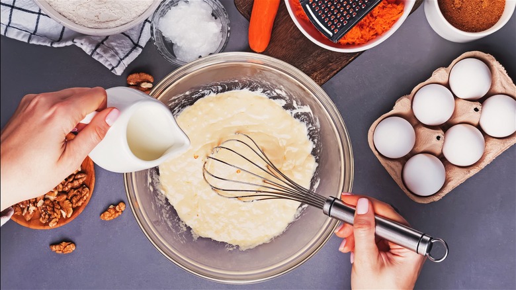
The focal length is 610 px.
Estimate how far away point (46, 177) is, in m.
0.53
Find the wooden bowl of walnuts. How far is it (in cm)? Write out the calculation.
Location: (59, 200)
Edges: (24, 226), (94, 173)
Span in the image = √((94 − 24)² + (226 − 173)²) = 88 px
Real span ≈ 9.5 cm
Depth = focal length × real span / span in the image = 610 × 9.5 / 88 = 65.9 cm
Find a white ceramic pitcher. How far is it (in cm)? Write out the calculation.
Location: (138, 133)
Edges: (89, 154), (175, 122)
Span in the image = √((175 − 89)² + (154 − 122)²) = 92 px
Real span ≈ 7.9 cm
Depth = focal length × real span / span in the image = 610 × 7.9 / 92 = 52.4 cm
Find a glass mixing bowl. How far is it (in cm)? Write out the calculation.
Location: (322, 181)
Edges: (211, 279), (282, 62)
Span in the image = √((282 − 211)² + (279 − 62)²) = 228 px
Real span ≈ 24.2 cm
Depth = focal length × real span / span in the image = 610 × 24.2 / 228 = 64.7 cm
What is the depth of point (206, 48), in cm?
66.7
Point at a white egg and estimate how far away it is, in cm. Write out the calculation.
Location: (470, 79)
Edges: (450, 87), (490, 71)
Span in the image = √((490 − 450)² + (87 − 71)²) = 43 px
Real span ≈ 4.6 cm
Depth = focal length × real span / span in the image = 610 × 4.6 / 43 = 65.3 cm
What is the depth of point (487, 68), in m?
0.64
